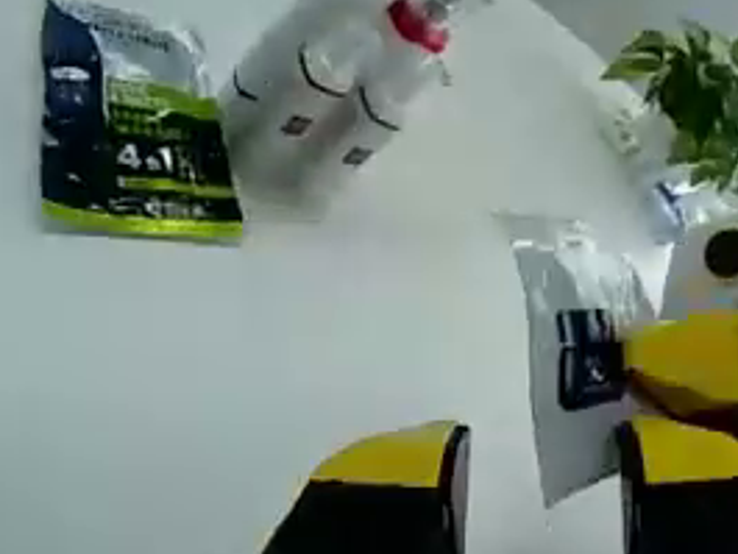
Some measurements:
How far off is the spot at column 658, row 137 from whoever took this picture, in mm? 990
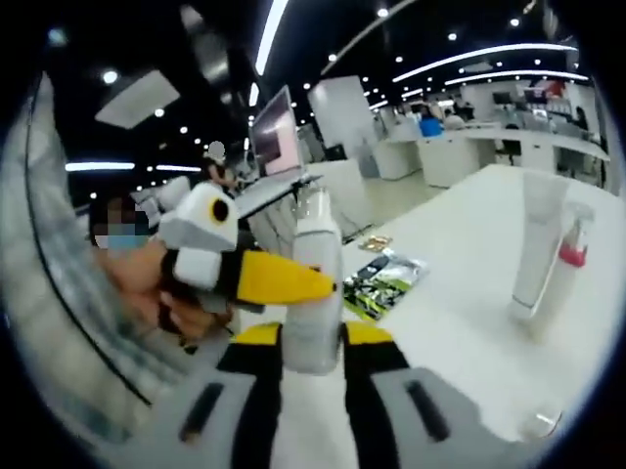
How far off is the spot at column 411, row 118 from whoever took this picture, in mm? 4277
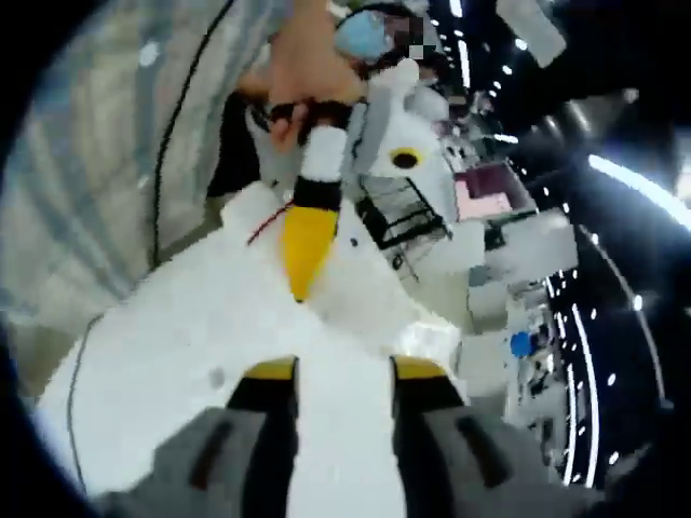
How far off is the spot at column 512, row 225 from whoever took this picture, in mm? 3720
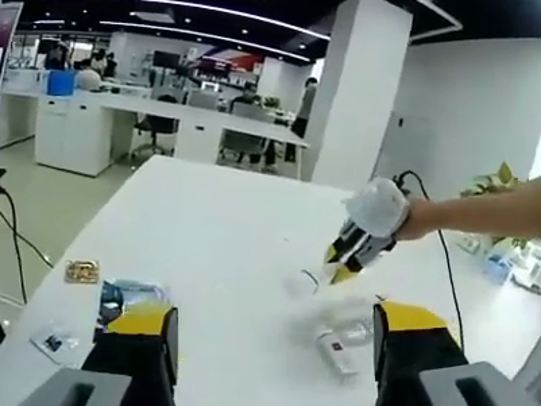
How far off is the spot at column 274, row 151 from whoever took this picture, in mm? 4043
